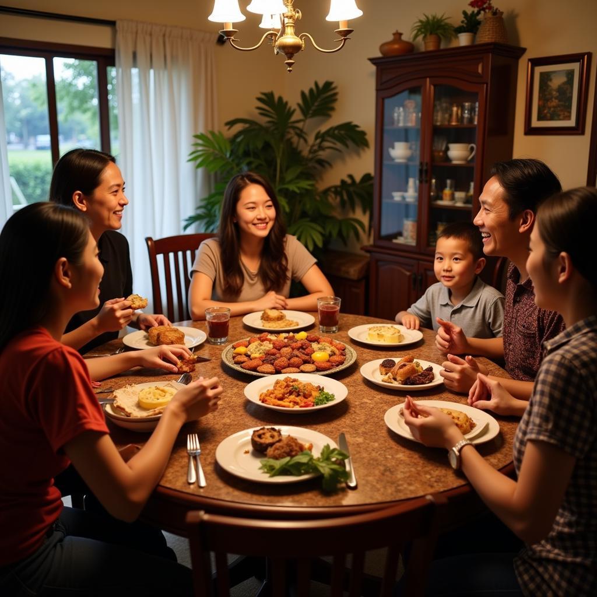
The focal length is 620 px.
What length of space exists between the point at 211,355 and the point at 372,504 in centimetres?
100

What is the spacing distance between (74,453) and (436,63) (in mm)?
3331

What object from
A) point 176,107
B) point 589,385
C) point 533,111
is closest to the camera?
point 589,385

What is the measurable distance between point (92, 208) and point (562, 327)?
1639 millimetres

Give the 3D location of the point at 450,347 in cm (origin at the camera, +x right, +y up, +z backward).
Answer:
(51, -16, -206)

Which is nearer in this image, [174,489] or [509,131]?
[174,489]

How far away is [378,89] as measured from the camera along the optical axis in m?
4.14

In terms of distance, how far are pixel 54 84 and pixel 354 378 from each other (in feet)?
11.0

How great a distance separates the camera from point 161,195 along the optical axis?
4.62m

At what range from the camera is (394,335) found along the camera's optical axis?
2180 mm

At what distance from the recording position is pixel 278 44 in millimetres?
1975

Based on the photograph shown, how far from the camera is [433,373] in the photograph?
185cm

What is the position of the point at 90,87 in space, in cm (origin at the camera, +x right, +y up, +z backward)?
(-146, 148, -434)

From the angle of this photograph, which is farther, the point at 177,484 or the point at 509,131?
the point at 509,131

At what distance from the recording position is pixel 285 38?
6.41 ft

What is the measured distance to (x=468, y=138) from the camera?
3.73 meters

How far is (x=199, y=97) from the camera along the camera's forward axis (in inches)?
184

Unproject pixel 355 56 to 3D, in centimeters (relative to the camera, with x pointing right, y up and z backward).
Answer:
(44, 185, -471)

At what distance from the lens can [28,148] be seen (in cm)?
416

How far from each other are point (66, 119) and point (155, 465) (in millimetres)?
3635

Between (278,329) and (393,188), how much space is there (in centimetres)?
225

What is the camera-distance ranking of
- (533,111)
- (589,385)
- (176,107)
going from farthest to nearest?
1. (176,107)
2. (533,111)
3. (589,385)

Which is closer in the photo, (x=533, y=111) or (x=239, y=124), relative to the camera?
(x=533, y=111)
